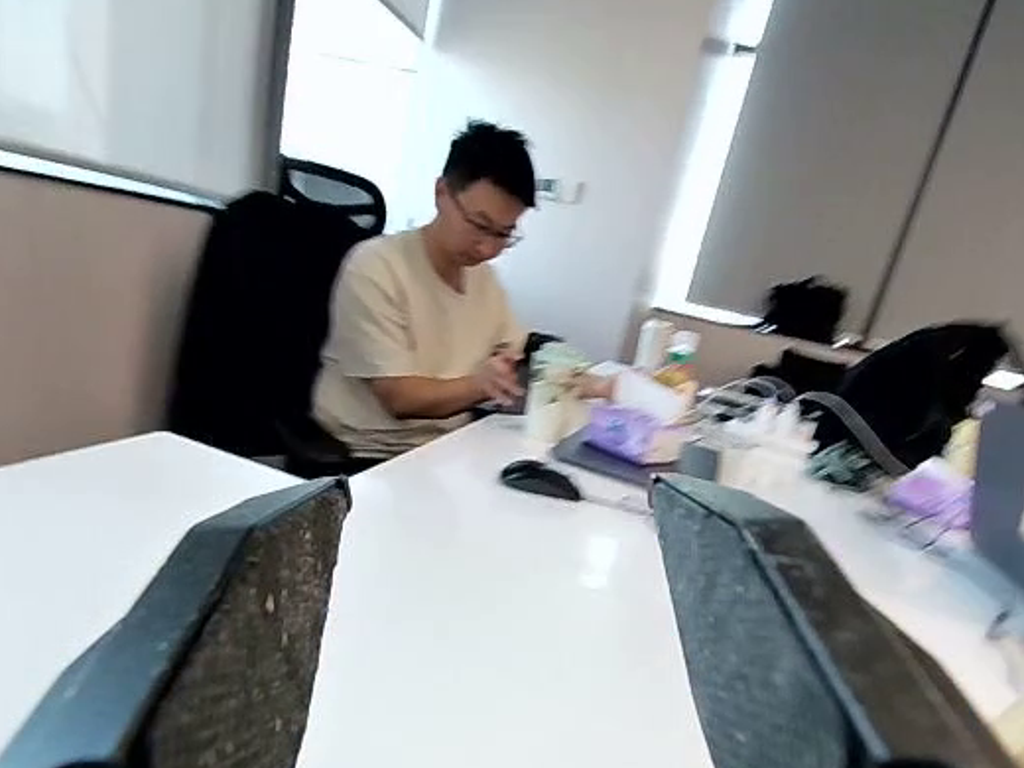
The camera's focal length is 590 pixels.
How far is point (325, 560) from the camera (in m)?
0.092
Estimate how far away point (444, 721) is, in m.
0.343
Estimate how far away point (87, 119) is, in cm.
122.9
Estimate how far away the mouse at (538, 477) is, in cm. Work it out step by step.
Physical size ≈ 9.6 cm
Opposite edges: (502, 468), (578, 488)
Apparent size = √((578 − 502)² + (488 − 468)²) = 79 px
Depth = focal length × physical size / apparent size = 590 × 9.6 / 79 = 71.7 cm
